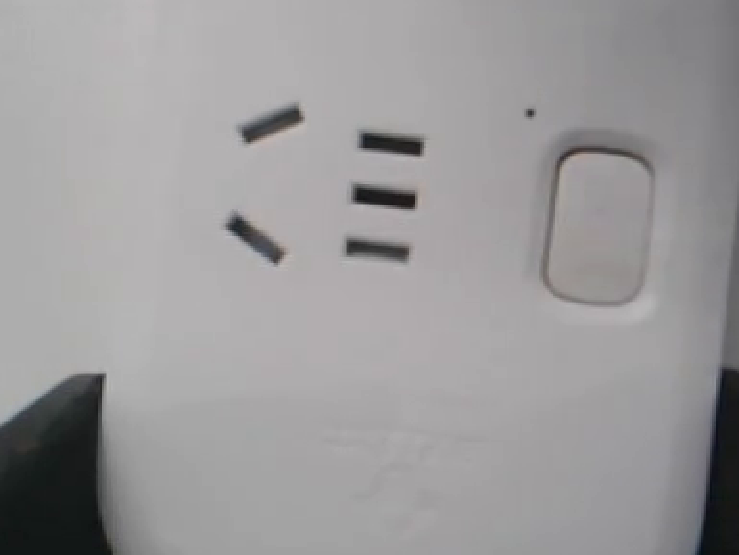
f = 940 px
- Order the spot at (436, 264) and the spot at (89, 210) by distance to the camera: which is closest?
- The closer one is the spot at (436, 264).
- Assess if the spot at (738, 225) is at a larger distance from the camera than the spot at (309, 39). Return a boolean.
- True
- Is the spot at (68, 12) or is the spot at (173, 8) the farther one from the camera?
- The spot at (68, 12).
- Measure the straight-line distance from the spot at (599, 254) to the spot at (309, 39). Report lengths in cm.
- My estimate is 4.3 cm.
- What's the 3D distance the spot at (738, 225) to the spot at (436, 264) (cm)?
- roughly 5.7 cm
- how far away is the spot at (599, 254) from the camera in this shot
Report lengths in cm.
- About 11.1 cm from the camera.
